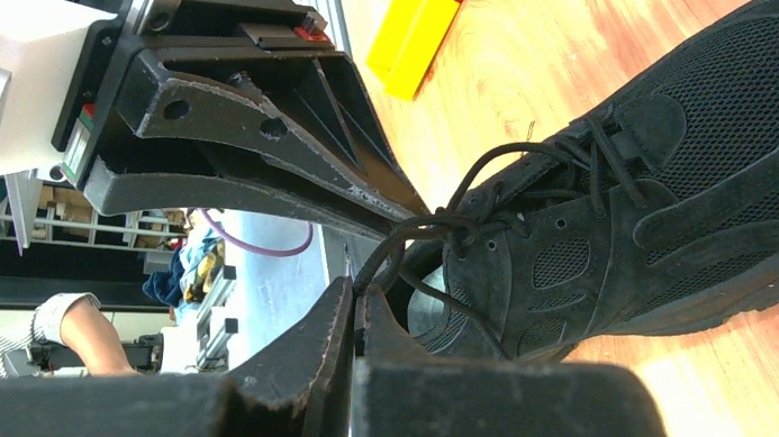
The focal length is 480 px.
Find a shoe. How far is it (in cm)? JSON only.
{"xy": [660, 221], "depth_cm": 18.2}
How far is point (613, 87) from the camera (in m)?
0.280
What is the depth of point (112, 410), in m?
0.033
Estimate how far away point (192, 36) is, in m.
0.145
